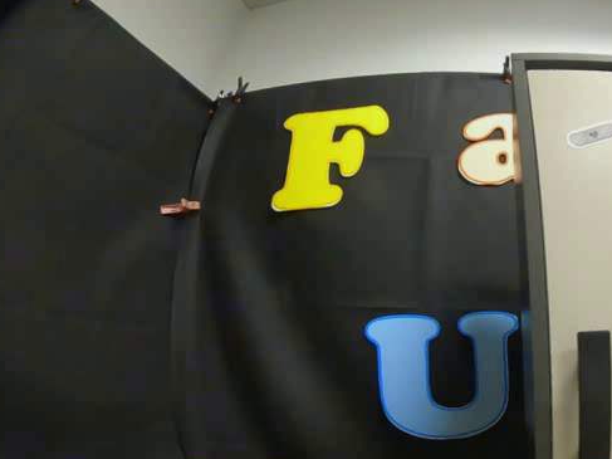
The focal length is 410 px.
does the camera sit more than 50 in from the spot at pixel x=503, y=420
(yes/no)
no
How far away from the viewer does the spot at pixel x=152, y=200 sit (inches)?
about 37 in
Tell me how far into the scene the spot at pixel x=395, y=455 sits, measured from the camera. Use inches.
about 28 in
